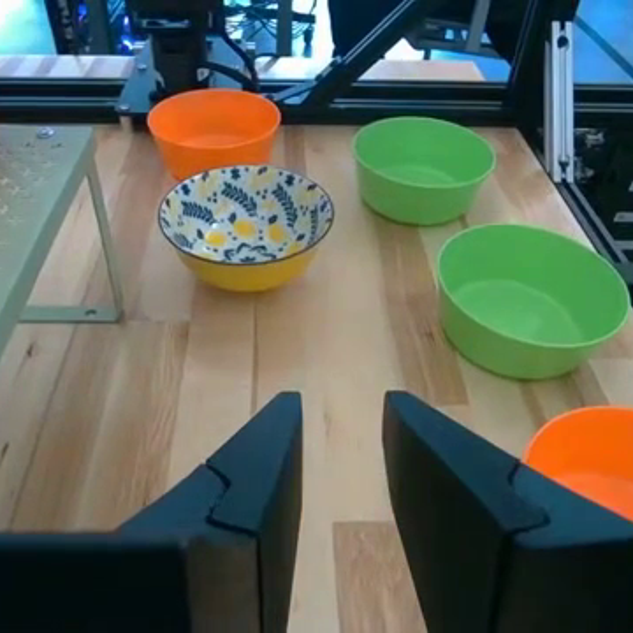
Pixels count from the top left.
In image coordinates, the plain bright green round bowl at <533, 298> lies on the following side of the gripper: right.
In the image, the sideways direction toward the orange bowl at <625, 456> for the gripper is right.
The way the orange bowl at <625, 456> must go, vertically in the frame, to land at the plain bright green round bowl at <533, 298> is up.
